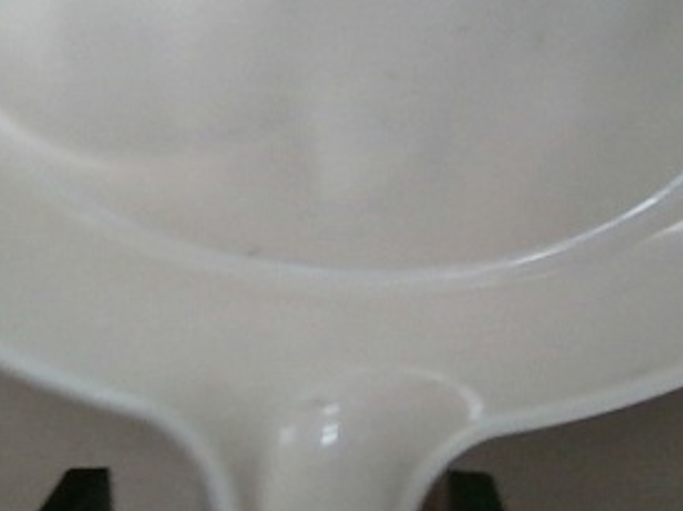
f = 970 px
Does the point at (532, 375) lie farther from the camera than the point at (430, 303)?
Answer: no
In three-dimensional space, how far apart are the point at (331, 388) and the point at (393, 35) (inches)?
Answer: 3.0
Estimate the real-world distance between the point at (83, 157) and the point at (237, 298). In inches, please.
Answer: 1.8
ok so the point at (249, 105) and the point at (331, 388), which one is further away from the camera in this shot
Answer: point at (249, 105)
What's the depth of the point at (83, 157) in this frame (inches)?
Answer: 8.1
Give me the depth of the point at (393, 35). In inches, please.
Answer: 7.9
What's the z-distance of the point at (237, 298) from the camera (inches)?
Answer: 7.6
